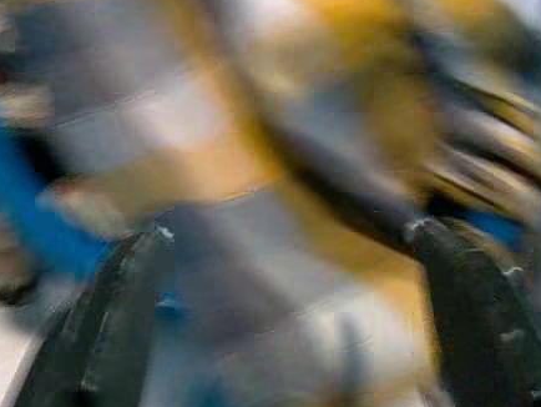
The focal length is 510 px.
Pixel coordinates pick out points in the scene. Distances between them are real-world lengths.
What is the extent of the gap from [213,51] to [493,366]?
0.600 ft

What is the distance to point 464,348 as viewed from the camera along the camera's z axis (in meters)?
0.086

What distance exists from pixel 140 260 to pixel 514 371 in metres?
0.063

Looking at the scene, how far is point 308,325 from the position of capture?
0.605 ft

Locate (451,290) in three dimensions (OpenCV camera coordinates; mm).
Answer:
(32, 15, 91)

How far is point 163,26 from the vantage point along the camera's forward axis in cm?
22.8

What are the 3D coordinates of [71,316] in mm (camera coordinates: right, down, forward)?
(-31, 17, 79)

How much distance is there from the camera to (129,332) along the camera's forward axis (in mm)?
85

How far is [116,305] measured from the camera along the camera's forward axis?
82mm

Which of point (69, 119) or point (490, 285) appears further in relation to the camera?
point (69, 119)

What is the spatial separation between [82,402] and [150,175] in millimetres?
145

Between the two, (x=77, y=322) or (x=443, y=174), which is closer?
(x=77, y=322)

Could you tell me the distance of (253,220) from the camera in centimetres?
20.5

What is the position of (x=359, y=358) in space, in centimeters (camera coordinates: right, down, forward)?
(3.1, 5.4, 18.3)

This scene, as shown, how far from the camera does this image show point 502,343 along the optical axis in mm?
75

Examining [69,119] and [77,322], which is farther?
[69,119]

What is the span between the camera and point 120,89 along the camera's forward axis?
218mm

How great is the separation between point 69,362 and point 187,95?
16.3cm

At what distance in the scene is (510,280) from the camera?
8.6 centimetres

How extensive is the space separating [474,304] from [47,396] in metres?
0.064

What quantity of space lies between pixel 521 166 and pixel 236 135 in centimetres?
14.6
